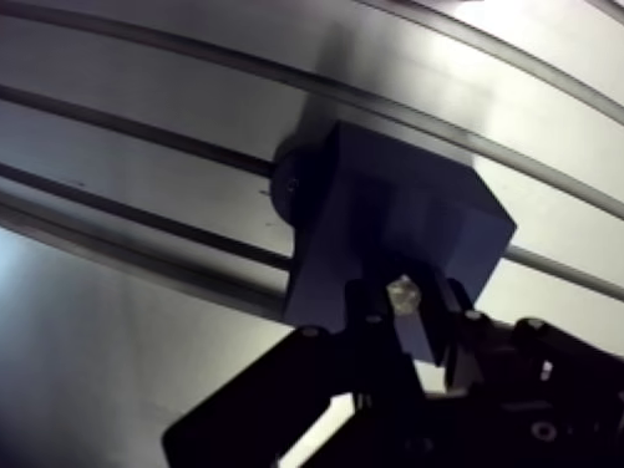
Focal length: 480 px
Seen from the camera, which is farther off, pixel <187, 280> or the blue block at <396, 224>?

pixel <187, 280>

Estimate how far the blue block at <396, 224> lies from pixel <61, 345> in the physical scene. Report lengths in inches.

10.0 inches

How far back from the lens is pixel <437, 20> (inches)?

8.2 inches

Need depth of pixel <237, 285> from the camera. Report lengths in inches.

11.0 inches

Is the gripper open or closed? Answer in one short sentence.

The gripper looks closed or nearly closed, with its fingers close together.

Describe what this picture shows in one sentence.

A black robot gripper is in front of a dark blue block with a rounded part on its side, which sits on a silvery metal surface with long grooves.

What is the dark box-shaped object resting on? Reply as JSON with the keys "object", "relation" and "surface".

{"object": "dark blue block", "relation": "on", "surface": "grooved metal surface"}

